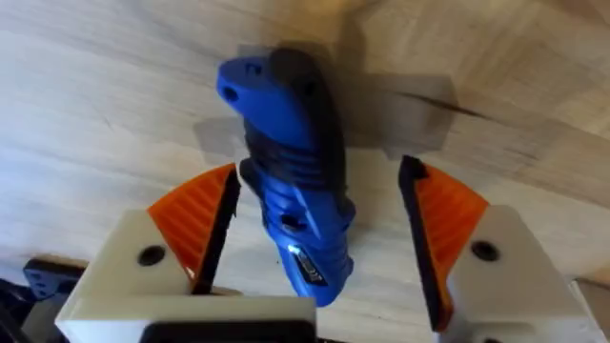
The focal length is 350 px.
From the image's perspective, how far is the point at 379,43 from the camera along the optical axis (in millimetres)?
177

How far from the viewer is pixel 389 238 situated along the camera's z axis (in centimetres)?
28.7

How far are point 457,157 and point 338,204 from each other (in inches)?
3.36

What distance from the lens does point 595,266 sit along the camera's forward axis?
30.2cm

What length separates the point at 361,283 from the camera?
0.336 meters

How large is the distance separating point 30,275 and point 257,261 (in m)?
0.216

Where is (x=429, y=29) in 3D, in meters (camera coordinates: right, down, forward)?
(0.059, -0.068, 0.172)

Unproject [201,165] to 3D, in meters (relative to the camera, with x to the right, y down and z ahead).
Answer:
(-0.074, -0.001, 0.239)

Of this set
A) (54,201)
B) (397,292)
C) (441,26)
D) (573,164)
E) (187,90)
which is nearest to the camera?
(441,26)

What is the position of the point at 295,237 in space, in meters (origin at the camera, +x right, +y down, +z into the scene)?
(-0.008, 0.043, 0.214)

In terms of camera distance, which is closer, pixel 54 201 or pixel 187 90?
pixel 187 90

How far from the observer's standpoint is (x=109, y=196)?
265 mm

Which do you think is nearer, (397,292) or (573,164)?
(573,164)

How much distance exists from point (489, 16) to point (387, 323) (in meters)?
0.336

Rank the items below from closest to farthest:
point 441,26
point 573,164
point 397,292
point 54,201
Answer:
point 441,26 < point 573,164 < point 54,201 < point 397,292

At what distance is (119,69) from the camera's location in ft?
0.634

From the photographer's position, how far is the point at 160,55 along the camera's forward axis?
7.36 inches

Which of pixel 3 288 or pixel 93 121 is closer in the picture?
pixel 93 121

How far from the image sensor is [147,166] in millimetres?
242

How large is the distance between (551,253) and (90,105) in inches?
14.28

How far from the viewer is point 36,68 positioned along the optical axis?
195 mm

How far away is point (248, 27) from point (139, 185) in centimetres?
14.9

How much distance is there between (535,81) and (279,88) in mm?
138
